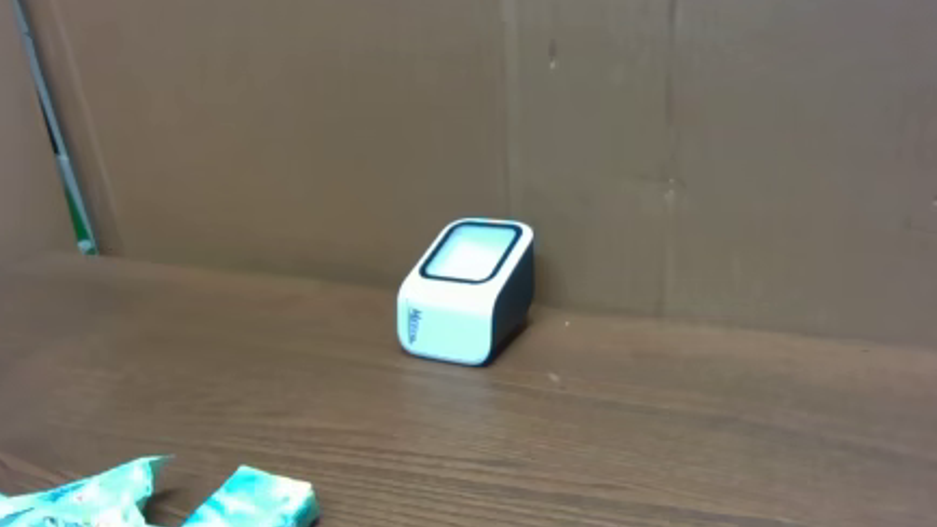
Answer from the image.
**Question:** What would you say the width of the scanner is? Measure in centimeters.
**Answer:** 12.0 centimeters

